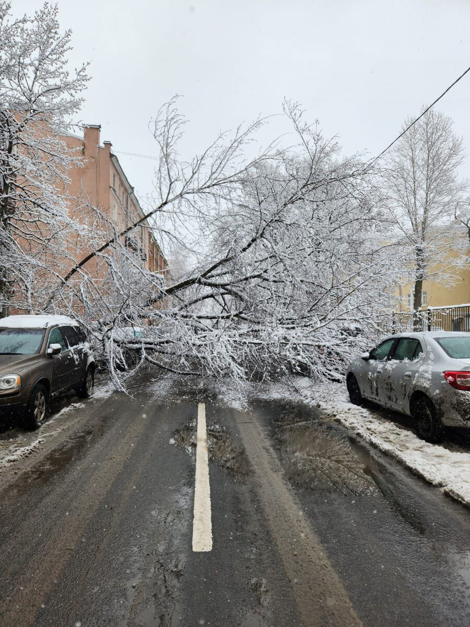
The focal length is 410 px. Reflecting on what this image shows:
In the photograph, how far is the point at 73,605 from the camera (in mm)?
2391

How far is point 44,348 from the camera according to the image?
752 cm

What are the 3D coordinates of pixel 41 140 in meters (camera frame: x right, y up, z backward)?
(-5.90, 5.28, -12.49)

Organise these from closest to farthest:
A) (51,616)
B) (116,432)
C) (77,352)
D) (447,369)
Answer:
(51,616) → (447,369) → (116,432) → (77,352)

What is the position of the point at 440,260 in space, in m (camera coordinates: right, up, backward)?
(9.88, 2.52, -19.69)

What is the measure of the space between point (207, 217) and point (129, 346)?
395 centimetres

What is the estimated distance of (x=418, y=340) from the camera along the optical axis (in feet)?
21.1

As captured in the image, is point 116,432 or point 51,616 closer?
point 51,616

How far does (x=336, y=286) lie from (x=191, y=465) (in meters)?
5.97

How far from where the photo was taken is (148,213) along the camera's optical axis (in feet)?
36.2

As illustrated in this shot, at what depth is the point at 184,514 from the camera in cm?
353

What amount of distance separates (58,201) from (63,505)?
10544mm

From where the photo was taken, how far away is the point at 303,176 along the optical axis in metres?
10.2

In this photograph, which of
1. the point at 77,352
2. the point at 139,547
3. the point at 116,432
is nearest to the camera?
the point at 139,547

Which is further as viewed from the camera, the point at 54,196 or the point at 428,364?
the point at 54,196

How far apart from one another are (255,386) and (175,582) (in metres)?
8.47

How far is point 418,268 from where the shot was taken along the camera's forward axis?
510 inches

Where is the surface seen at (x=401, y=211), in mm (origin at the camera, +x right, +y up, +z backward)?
(9435, 5744, -23156)

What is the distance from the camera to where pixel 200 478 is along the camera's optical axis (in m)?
4.36

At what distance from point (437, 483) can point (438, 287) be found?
3448 centimetres

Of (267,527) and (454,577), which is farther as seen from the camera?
(267,527)

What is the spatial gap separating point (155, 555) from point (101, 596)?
49cm

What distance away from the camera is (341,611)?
2.34m
